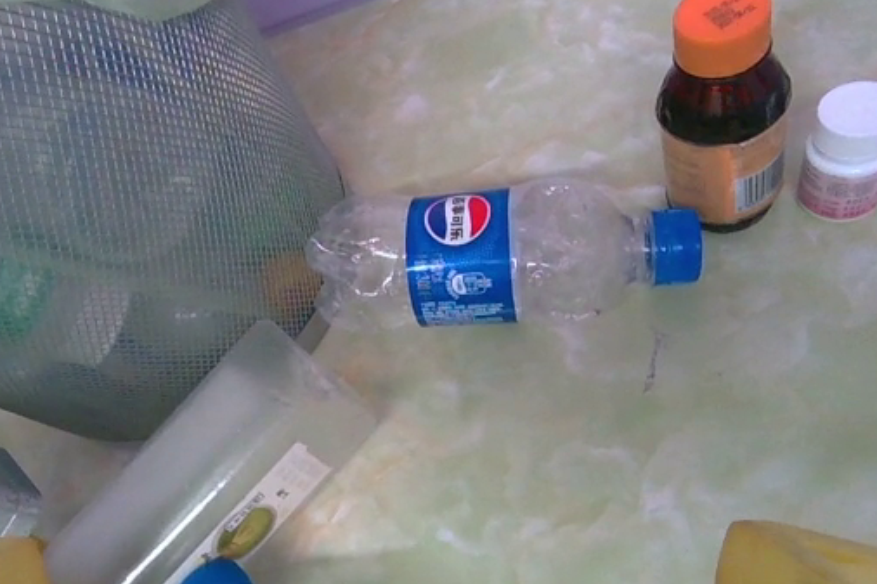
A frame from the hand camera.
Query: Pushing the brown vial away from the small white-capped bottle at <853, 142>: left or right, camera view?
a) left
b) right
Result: a)
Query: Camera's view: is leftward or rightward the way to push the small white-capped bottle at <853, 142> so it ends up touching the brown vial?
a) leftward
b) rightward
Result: a)
